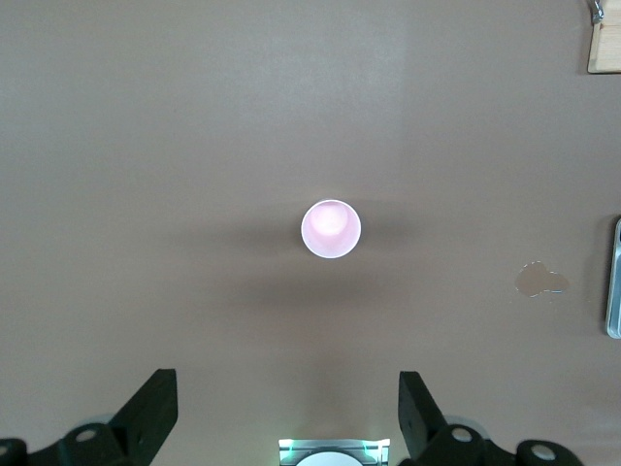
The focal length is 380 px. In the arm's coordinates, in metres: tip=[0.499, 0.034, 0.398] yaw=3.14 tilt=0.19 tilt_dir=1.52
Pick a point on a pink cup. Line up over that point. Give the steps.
Pink cup: pixel (331, 223)
Going straight down, the gripper lands at: (308, 202)
Gap right in the picture ≈ 0.033 m
Gap up in the picture ≈ -0.032 m
Picture right, in the arm's axes = (cos(yaw), sin(yaw)) = (cos(3.14), sin(3.14)) = (-1.000, 0.002)
Picture up, in the arm's axes = (-sin(yaw), cos(yaw)) = (-0.002, -1.000)
Move = gap right × picture right + gap up × picture up = 0.033 × (-1.000, 0.002) + (-0.032) × (-0.002, -1.000) = (-0.033, 0.032) m
Target = tip + move = (0.499, 0.034) + (-0.033, 0.032) = (0.466, 0.066) m
Distance to move = √((-0.033)² + 0.032²) = 0.046 m
Lined up to begin with (within 0.02 m)? 0.046 ≥ 0.02, so no
